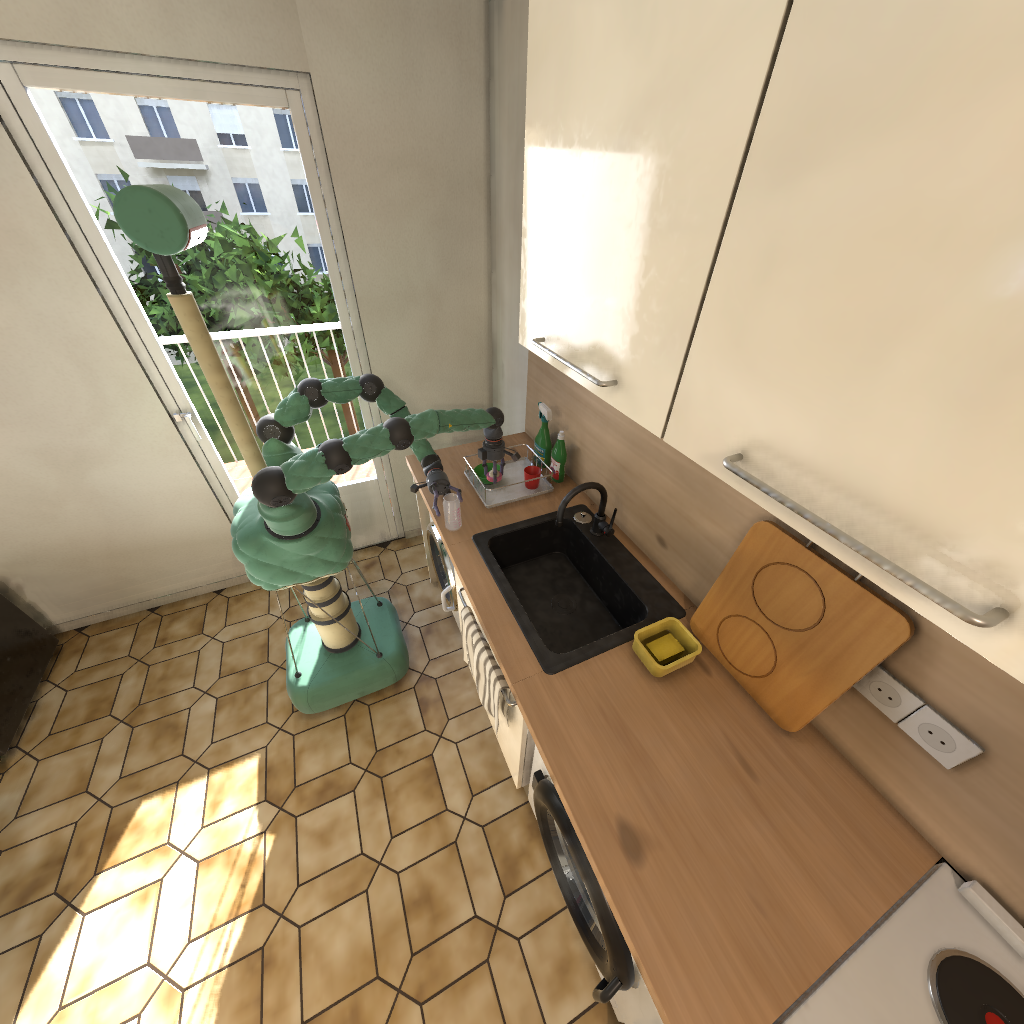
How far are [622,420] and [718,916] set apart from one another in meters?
1.17

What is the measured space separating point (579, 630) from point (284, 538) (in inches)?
38.89

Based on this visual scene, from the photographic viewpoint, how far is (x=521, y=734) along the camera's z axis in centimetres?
114.6

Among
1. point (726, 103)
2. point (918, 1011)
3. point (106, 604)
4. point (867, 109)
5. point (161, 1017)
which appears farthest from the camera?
point (106, 604)

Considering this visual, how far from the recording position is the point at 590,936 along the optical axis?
1.05 m

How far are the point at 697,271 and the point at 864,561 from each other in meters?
0.44

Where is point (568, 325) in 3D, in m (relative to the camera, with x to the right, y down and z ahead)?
(0.127, -0.421, 0.893)

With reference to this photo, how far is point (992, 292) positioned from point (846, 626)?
66.2 centimetres

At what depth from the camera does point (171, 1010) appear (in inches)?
45.28

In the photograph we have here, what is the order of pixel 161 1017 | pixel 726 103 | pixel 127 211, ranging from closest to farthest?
pixel 726 103
pixel 127 211
pixel 161 1017

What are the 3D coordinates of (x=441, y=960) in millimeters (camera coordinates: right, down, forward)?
(-220, 1400, 1235)

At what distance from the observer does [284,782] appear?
1591mm

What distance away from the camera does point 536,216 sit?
35.47 inches

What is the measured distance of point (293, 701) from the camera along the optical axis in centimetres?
171.3

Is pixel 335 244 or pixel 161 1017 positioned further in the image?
pixel 335 244

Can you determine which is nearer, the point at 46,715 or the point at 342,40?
the point at 342,40

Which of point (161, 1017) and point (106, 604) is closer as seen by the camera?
point (161, 1017)

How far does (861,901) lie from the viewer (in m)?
0.70

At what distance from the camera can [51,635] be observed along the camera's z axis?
6.474 feet

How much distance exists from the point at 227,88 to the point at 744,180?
1757 millimetres

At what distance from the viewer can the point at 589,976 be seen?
1.22 m

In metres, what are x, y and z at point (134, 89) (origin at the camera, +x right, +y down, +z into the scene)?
(-1.164, -1.303, 1.220)

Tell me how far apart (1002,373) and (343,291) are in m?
2.02
